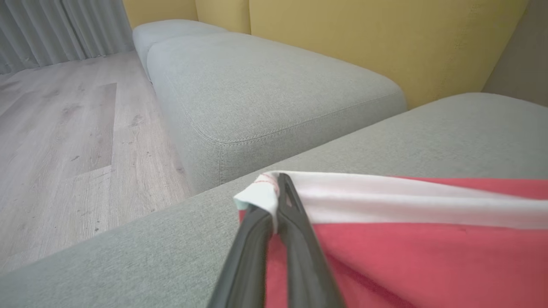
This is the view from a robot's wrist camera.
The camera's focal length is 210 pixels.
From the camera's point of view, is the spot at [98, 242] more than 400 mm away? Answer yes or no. no
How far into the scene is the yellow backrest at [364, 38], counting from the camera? 645 mm
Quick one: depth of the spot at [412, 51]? 544 mm
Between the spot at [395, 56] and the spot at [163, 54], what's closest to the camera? the spot at [395, 56]
